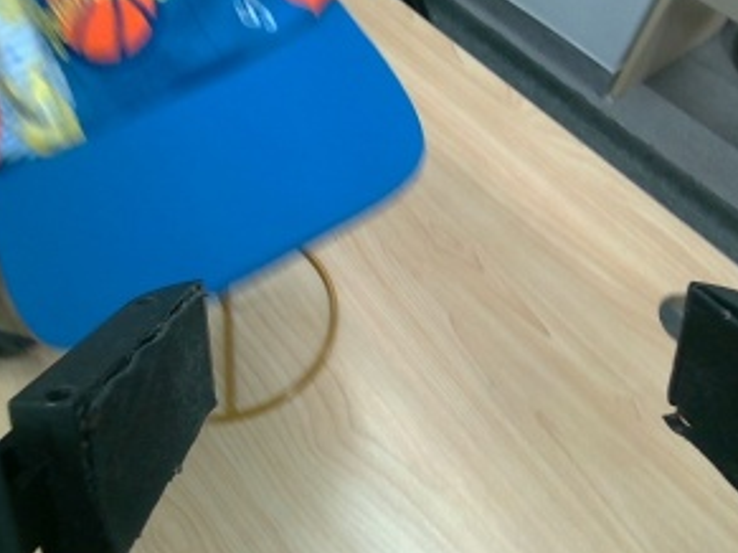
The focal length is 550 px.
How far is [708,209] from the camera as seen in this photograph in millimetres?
1381

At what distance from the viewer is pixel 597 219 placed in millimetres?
478

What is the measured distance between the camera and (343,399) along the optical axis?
371mm

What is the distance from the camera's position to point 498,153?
1.677 ft

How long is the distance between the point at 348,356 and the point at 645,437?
21.3cm

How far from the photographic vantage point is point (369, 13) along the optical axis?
0.62 m

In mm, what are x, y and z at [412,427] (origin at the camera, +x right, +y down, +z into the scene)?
(29, 100, 364)

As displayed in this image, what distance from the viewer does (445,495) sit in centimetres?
34.3

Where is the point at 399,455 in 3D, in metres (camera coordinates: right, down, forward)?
(0.020, 0.115, 0.354)

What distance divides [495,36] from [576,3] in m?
0.25

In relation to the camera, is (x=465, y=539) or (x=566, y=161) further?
(x=566, y=161)

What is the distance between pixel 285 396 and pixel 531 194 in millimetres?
279

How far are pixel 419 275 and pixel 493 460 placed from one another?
0.15 meters

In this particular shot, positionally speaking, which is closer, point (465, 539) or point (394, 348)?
point (465, 539)

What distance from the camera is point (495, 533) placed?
13.10 inches

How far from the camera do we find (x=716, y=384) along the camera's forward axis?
7.9cm

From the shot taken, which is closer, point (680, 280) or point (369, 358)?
point (369, 358)
